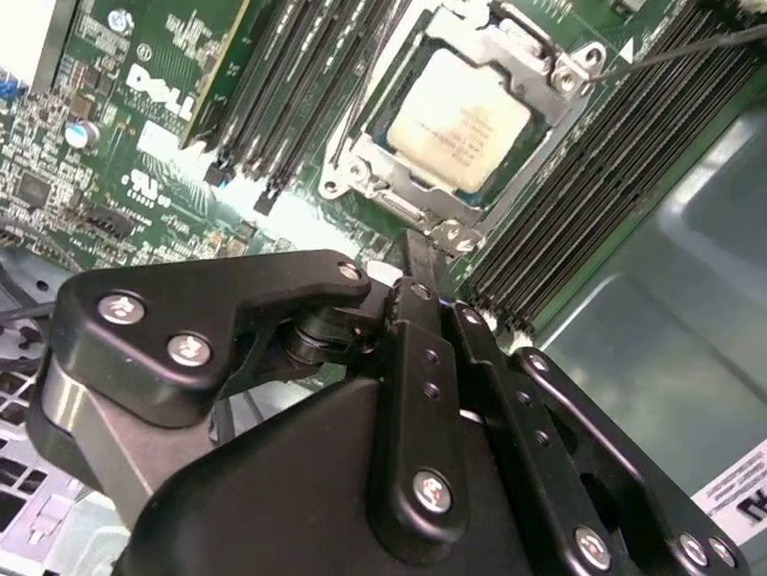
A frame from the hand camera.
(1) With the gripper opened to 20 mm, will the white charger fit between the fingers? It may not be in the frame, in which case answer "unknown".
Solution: unknown
(2) How wide is the cpu where the fingers would close on it? Roughly is fine. Tell me briefly. It may not be in the frame, in which case answer "unknown".
Solution: Something like 44 mm.
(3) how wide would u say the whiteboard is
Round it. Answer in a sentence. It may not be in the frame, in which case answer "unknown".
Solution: unknown
